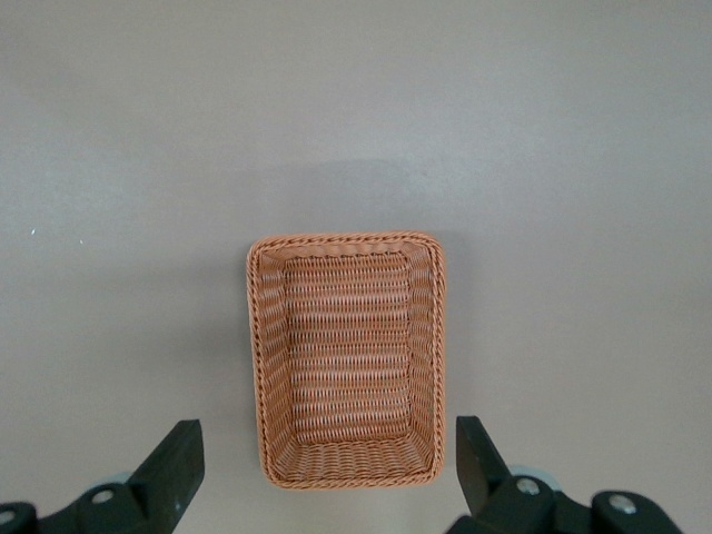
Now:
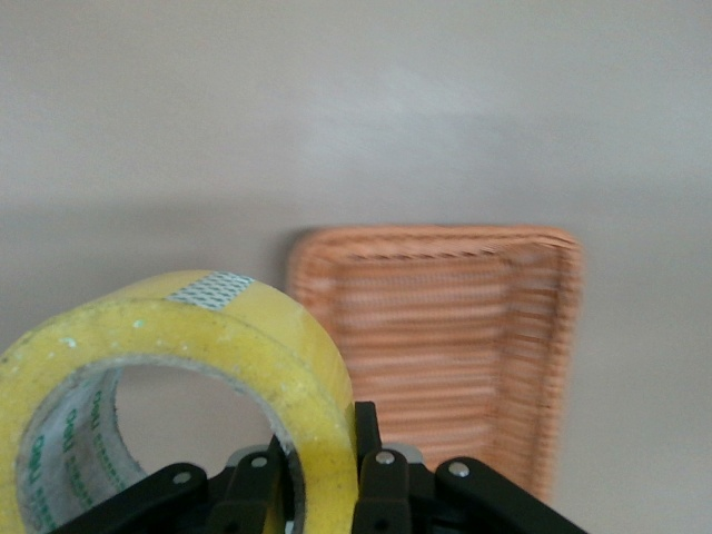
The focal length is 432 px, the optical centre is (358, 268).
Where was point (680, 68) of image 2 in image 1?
[527, 116]
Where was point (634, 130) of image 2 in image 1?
[498, 162]
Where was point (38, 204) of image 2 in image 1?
[110, 229]
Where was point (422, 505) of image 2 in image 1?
on the gripper
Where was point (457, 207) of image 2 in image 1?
[368, 222]
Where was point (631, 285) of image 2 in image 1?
[515, 277]
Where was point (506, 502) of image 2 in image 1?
on the gripper
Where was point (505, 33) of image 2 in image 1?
[390, 106]
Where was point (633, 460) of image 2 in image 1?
[542, 423]
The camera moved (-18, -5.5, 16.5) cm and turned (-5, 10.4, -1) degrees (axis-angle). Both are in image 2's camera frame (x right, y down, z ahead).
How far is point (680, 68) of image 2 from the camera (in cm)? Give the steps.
Same point in image 1: (527, 116)
Lens distortion: small
Corrected for the turn = (527, 116) rotated by (5, -10.4, 1) degrees = (449, 84)
Shift in x = 449 − 680 = -231 px
Pixels from centre = 449 − 358 = 91 px
Depth = (focal length × move right − pixels from centre × move ahead) ÷ shift = (432 × (-18) − 91 × 16.5) ÷ (-231) = (-7776 − 1501.5) ÷ (-231) = -9277.5 ÷ (-231) = 40.2 cm
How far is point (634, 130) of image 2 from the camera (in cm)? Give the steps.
Same point in image 1: (498, 162)
Lens distortion: small
Corrected for the turn = (498, 162) rotated by (5, -10.4, 1) degrees = (420, 128)
Shift in x = 420 − 634 = -214 px
Pixels from centre = 420 − 358 = 62 px
Depth = (focal length × move right − pixels from centre × move ahead) ÷ shift = (432 × (-18) − 62 × 16.5) ÷ (-214) = (-7776 − 1023) ÷ (-214) = -8799 ÷ (-214) = 41.1 cm
